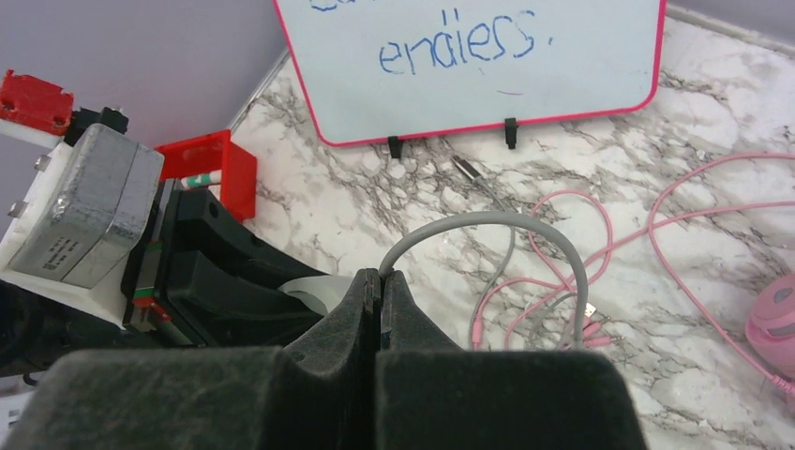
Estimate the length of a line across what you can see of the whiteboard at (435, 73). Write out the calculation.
Actual size ~ 42.2 cm
Edges: (298, 73), (658, 73)
Size in pixels = 658 - 298 = 360 px
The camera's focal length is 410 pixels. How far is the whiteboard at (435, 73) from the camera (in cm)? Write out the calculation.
Distance from the camera = focal length * actual size / size in pixels = 410 * 42.2 / 360 = 48.1 cm
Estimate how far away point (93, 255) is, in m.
0.126
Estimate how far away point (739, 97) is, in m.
0.453
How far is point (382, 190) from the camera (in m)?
0.564
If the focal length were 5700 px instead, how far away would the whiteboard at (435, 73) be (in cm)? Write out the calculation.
Distance from the camera = focal length * actual size / size in pixels = 5700 * 42.2 / 360 = 668.2 cm
